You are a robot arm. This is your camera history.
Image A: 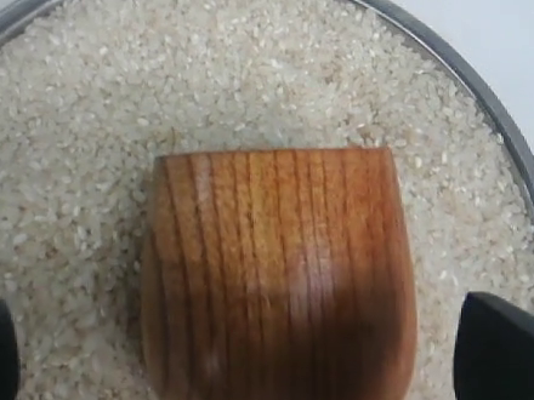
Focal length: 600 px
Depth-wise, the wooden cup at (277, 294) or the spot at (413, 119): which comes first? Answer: wooden cup at (277, 294)
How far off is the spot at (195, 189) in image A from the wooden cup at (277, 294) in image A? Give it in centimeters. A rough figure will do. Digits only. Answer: 3
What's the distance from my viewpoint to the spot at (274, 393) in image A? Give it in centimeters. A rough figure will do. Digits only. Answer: 13
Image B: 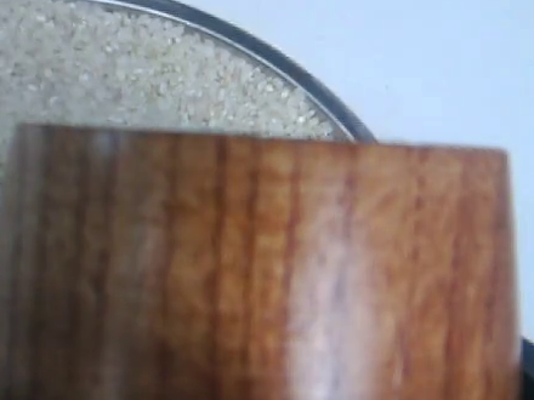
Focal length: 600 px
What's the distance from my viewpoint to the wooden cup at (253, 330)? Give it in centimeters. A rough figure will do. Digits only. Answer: 6
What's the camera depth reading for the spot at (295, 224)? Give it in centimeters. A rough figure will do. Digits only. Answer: 6
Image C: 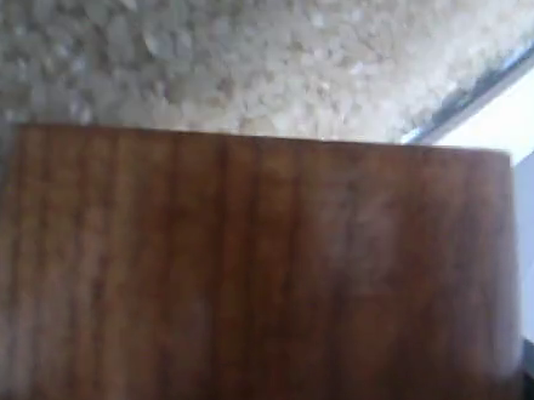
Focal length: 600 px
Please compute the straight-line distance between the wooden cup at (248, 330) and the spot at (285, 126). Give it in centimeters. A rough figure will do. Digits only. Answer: 8
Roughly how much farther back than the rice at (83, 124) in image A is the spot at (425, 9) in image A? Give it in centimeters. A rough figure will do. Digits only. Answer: 9
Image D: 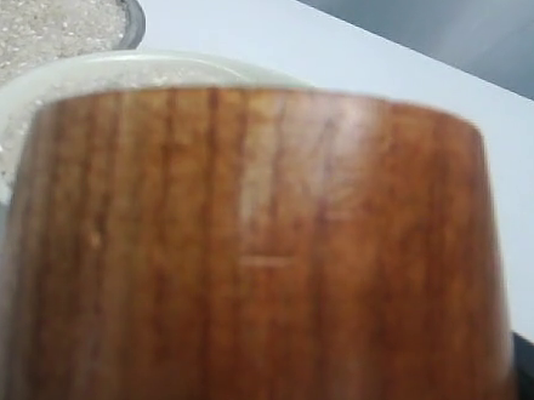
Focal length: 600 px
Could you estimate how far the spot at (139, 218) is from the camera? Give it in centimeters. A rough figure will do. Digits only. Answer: 7
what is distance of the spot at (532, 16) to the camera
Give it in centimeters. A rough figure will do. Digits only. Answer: 56
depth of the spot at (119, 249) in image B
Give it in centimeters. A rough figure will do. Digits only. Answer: 6
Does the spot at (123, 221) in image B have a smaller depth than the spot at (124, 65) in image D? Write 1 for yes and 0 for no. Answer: 1
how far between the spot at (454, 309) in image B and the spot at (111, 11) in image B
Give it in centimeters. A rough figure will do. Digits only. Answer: 16
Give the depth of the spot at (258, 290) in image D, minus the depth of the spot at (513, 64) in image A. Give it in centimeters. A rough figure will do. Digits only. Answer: -22
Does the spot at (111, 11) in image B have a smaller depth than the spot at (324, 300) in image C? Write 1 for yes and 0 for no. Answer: 0
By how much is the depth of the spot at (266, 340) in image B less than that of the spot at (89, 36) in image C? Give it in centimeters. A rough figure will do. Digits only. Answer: 4
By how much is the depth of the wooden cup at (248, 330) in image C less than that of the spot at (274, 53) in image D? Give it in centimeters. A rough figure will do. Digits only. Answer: 33
